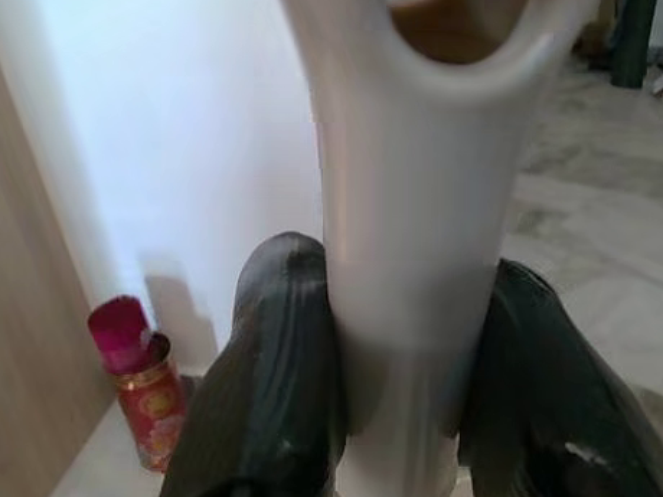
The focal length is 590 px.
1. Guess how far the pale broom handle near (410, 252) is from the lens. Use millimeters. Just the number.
63
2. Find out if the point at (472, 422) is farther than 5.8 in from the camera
no
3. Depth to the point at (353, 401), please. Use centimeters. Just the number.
8.1
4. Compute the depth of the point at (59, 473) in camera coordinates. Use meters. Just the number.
1.015
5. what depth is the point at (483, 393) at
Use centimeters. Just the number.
7.6
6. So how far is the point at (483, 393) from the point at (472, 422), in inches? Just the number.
0.3
